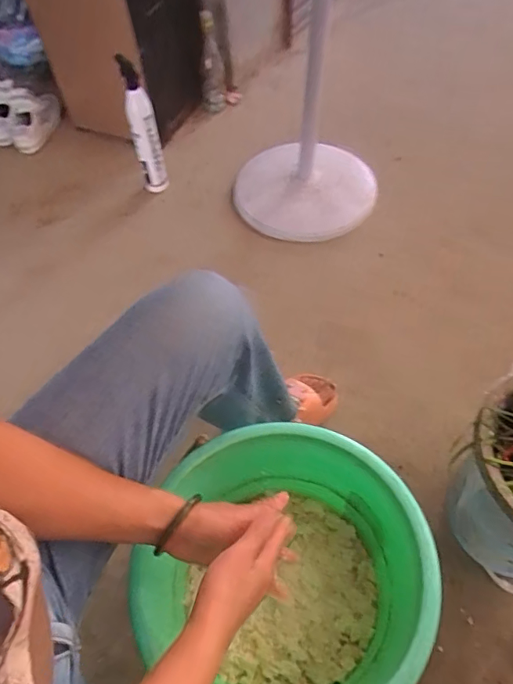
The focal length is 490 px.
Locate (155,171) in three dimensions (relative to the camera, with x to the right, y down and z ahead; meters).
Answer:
(-0.273, -0.461, 1.326)

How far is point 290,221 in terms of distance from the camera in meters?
1.334

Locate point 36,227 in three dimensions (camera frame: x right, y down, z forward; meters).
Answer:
(-0.725, -0.377, 1.611)

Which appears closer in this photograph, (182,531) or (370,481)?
(182,531)

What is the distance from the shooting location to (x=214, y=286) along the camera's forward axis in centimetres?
52.2

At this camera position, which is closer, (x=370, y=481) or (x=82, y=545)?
(x=82, y=545)

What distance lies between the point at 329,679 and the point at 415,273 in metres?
0.818

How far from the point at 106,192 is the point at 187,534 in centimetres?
137.0

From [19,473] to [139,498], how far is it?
0.363 feet

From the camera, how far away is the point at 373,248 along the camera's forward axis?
3.991 feet

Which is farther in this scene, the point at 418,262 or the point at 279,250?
the point at 279,250

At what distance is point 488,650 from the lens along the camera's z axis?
2.390 feet

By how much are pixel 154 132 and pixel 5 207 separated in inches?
27.71

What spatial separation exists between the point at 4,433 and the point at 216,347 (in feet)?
0.684

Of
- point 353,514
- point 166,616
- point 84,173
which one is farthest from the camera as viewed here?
point 84,173

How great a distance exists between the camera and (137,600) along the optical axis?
52.0 cm

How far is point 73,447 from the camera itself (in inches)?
18.55

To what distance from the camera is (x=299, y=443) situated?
628mm

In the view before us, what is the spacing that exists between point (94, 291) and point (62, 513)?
1.206 metres

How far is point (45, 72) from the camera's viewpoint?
5.468ft

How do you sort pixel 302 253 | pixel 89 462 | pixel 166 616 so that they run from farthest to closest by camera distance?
pixel 302 253
pixel 166 616
pixel 89 462

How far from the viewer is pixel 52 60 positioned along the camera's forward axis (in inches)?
52.59

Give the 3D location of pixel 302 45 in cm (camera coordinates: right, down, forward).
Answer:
(14.9, -95.5, 159.5)
